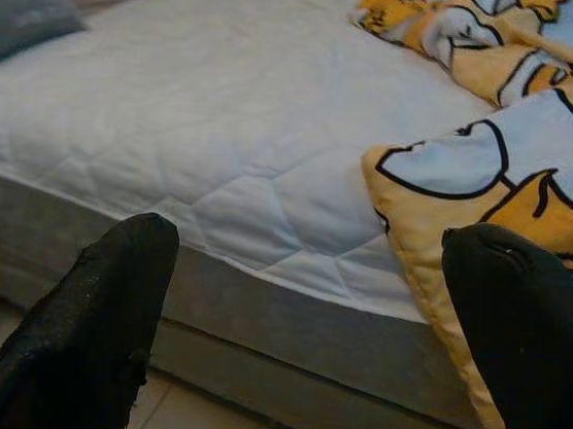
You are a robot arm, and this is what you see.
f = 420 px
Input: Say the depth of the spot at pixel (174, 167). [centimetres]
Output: About 51.9 centimetres from the camera.
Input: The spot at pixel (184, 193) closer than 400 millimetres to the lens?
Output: nope
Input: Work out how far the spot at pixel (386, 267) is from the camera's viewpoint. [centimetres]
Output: The camera is 39.1 centimetres from the spot at pixel (386, 267).
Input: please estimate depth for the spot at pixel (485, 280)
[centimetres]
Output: Depth: 8.2 centimetres.
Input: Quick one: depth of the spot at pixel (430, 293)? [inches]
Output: Depth: 13.3 inches.
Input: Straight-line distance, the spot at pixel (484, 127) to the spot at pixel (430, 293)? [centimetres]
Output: About 16.3 centimetres apart.
